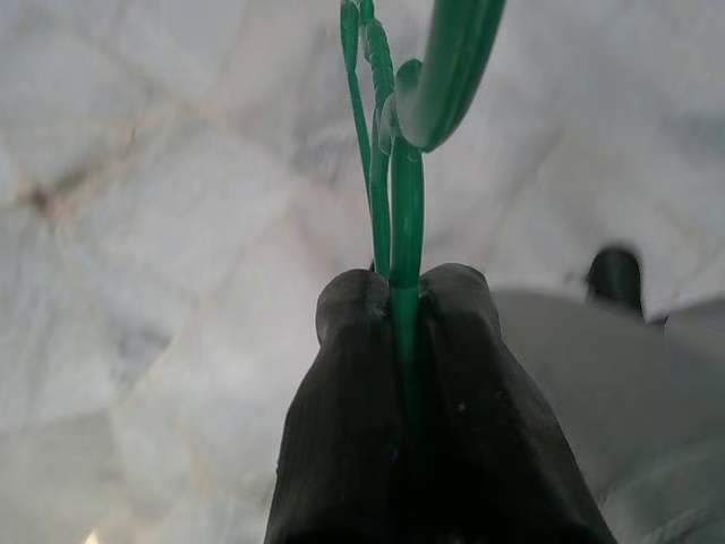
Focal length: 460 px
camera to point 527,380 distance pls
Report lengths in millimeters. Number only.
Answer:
68
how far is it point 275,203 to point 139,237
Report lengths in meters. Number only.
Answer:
0.198
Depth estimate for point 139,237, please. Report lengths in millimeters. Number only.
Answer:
628
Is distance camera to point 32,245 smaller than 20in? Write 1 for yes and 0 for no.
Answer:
0
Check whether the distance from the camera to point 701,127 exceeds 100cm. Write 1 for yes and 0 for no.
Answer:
0
